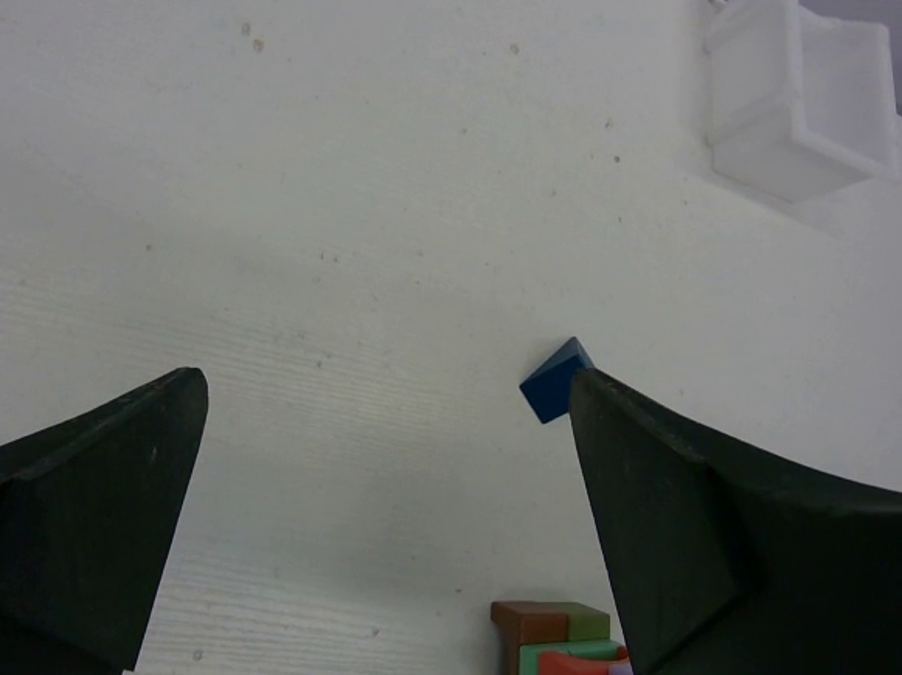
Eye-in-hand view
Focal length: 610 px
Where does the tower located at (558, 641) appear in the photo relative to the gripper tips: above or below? below
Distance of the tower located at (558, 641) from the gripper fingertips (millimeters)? 235
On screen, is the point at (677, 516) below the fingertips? yes
